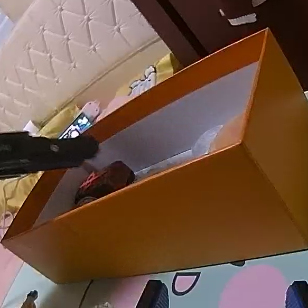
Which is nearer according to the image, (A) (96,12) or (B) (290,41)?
(B) (290,41)

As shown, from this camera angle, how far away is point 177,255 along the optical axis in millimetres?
171

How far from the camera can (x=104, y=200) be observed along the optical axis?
0.512ft

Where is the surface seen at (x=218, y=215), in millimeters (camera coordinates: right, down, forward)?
(28, 27, 137)

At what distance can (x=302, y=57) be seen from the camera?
27.17 inches

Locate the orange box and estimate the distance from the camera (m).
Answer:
[184,217], 0.145 m

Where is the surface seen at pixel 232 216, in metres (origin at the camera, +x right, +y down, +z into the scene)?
(0.033, 0.027, 0.135)

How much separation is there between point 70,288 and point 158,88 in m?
0.182

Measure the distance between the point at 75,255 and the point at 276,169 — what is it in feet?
0.507

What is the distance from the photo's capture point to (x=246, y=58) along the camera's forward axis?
0.208 metres

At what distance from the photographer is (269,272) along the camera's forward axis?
139mm

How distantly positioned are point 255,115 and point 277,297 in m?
0.080

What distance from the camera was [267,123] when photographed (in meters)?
0.135

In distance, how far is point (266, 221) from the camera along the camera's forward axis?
5.12 inches

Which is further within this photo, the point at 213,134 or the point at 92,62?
the point at 92,62

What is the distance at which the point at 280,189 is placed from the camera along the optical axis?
122mm

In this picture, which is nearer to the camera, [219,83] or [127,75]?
[219,83]

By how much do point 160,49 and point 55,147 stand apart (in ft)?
2.216
